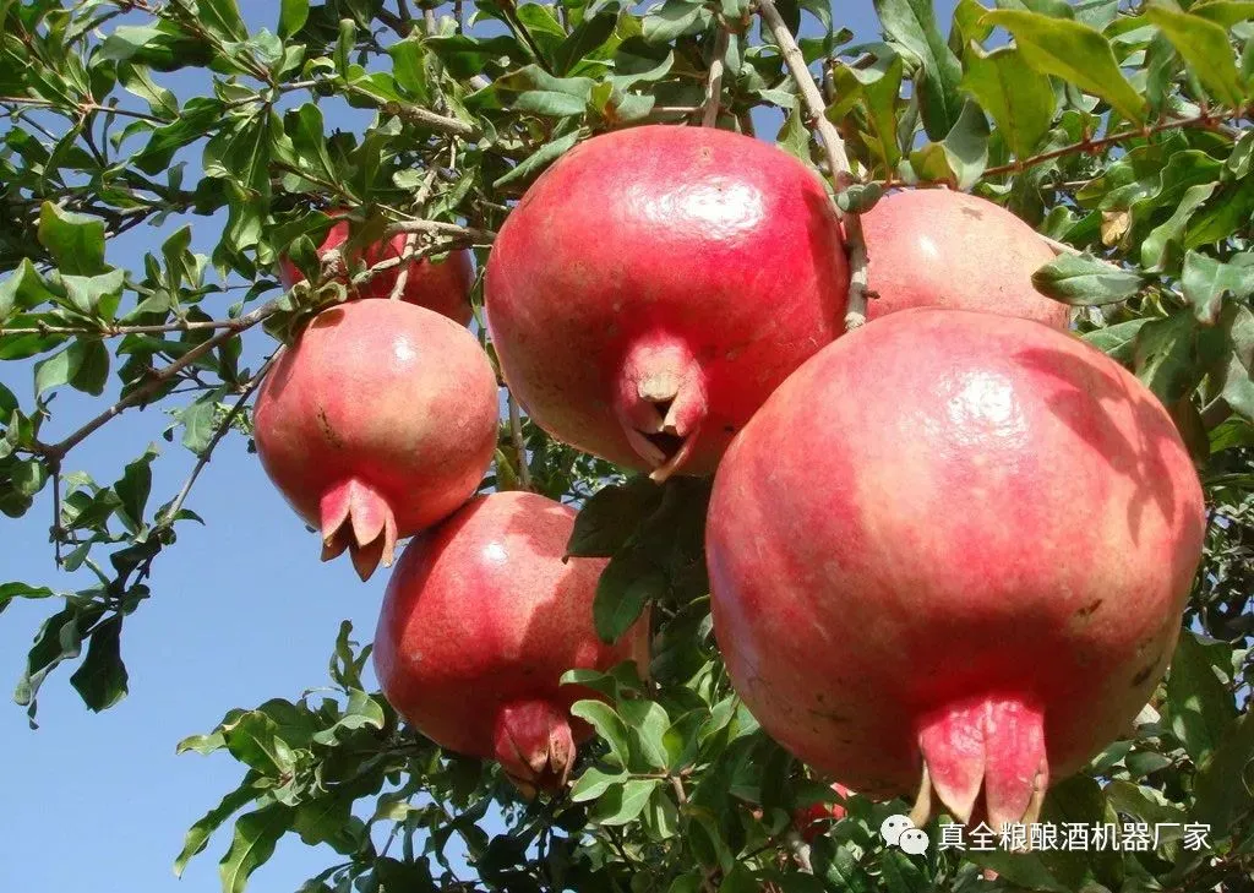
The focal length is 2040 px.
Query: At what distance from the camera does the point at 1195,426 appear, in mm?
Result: approx. 497 mm
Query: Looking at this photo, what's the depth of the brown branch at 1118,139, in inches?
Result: approx. 19.4 in
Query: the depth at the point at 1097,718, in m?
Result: approx. 0.430 m
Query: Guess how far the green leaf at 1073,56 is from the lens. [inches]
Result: approx. 17.4 in
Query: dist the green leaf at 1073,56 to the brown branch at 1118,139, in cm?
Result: approx. 5.8 cm
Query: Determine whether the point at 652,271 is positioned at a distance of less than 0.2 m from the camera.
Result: no
